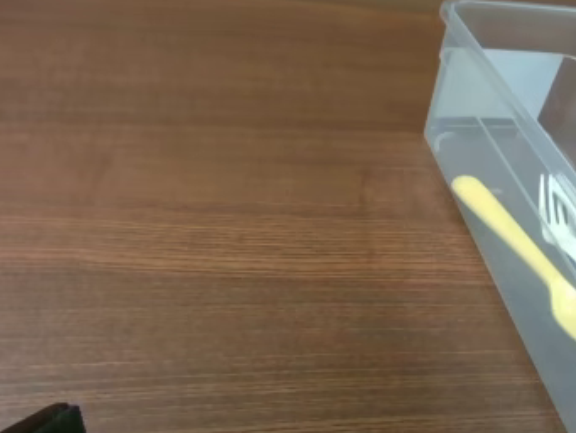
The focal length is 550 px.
point column 181, row 396 or point column 482, row 306 nearer to camera
Tell me briefly.
I'd say point column 181, row 396.
How far from point column 41, row 278 is point column 482, row 306? Tell me briefly.
9.1 in or so.
Which has the lower depth value, point column 218, row 313 or point column 86, row 70? Tell me briefly.
I'd say point column 218, row 313.
Is point column 41, row 278 nearer to the camera than point column 563, row 92, or the other way round? Tell me briefly.
Closer: point column 41, row 278
How far away does point column 399, row 327 sit from the point where this was shot? Tell me briefly.
About 11.0 in.
How much is the distance from point column 563, row 92 to point column 181, row 396? Tell me briefly.
Looks like 13.7 in.
